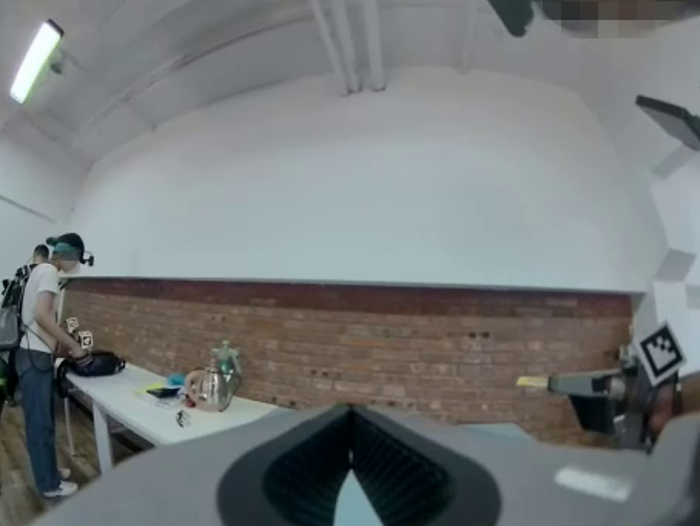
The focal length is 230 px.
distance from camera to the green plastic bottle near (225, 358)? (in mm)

1136 millimetres.

